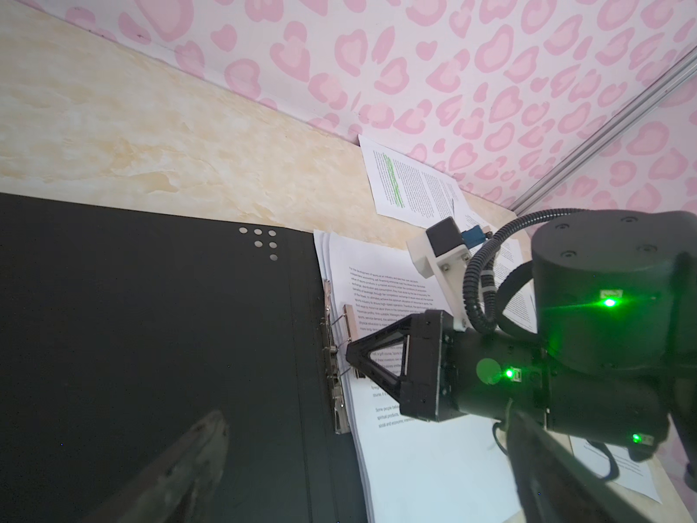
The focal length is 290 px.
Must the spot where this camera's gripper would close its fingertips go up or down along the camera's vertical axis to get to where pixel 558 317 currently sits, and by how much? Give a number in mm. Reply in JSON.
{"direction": "up", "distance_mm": 26}

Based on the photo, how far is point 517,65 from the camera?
1.789 ft

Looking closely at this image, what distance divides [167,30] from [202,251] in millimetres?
343

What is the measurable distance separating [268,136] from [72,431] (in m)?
0.390

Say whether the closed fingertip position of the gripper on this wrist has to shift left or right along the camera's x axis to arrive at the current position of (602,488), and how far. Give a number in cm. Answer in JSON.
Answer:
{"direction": "right", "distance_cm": 5.0}

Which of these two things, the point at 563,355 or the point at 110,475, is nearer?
the point at 563,355

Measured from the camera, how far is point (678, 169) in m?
0.582

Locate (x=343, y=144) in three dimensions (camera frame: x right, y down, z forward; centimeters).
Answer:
(-0.9, -20.6, 55.5)

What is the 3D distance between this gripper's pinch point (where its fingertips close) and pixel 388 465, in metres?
0.225

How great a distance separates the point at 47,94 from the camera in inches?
12.53

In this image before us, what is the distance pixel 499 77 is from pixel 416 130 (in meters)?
0.181

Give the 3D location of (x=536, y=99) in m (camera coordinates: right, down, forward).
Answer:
(0.404, -0.325, 0.604)

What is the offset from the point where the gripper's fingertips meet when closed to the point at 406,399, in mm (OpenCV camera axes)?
(34, 34, 97)

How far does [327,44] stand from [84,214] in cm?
40.6

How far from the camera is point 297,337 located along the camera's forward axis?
301 millimetres

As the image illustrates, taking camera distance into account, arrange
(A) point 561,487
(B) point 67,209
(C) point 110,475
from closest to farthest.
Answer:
(A) point 561,487 < (C) point 110,475 < (B) point 67,209

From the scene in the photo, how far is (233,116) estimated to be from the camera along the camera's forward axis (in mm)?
445

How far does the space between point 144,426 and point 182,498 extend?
6.88 inches

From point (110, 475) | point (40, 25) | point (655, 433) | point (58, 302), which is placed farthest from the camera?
point (40, 25)

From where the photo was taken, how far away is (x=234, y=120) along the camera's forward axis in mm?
438

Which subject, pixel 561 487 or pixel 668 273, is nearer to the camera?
pixel 561 487

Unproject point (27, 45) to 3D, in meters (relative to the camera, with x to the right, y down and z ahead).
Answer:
(-0.350, -0.222, 0.339)

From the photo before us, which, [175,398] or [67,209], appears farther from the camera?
[67,209]

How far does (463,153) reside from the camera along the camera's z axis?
686mm

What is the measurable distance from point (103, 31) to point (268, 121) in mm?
229

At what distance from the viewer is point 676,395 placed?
0.466ft

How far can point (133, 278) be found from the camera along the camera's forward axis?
0.855 feet
